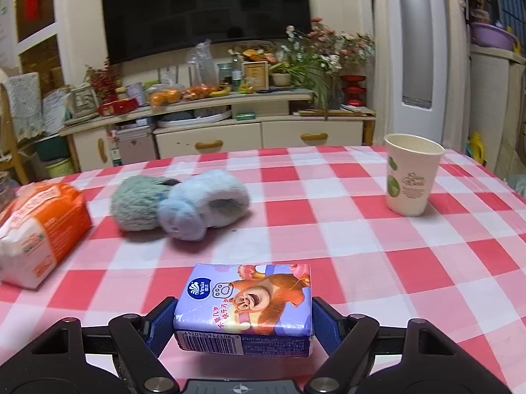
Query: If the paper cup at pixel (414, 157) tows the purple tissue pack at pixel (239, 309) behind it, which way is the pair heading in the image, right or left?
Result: right
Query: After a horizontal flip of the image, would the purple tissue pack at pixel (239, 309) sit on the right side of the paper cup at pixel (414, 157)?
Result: yes
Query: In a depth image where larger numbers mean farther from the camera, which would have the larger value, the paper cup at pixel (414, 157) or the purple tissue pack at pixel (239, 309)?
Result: the paper cup
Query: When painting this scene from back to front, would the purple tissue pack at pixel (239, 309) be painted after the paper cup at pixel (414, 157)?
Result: yes
